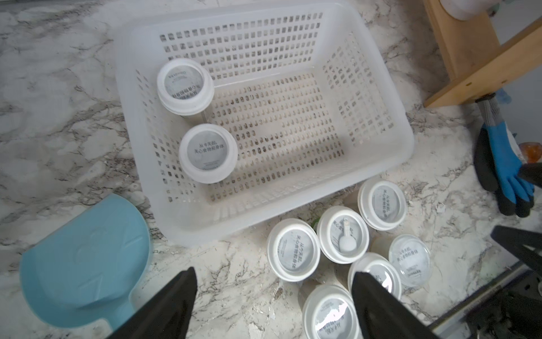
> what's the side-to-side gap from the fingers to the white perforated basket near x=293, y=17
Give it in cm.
3.0 cm to the right.
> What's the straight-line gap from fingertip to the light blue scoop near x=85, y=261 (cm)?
~30.6 cm.
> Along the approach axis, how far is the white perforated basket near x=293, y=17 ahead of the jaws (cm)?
~29.8 cm.
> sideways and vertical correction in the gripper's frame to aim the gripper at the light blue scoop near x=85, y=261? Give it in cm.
25.4 cm to the left; 12.6 cm down.
